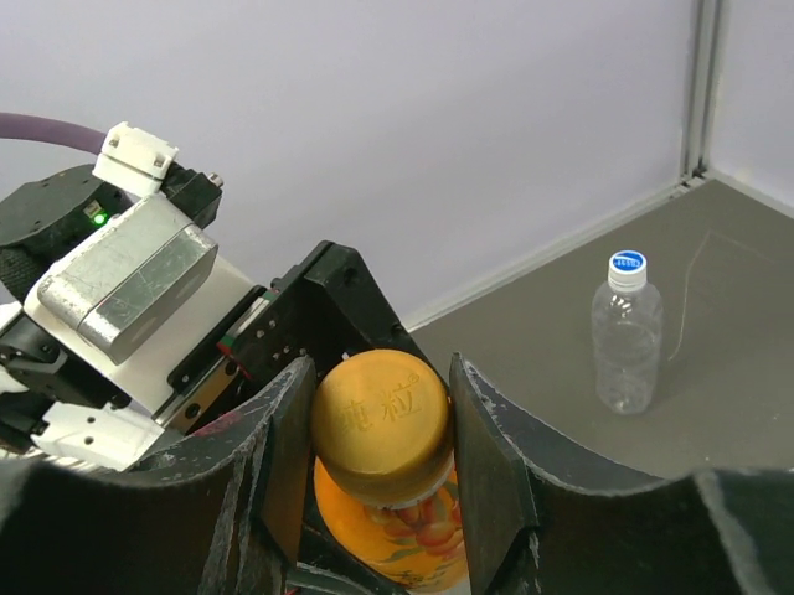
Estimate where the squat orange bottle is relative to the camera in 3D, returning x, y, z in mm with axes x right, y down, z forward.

(-4, 29, 129)

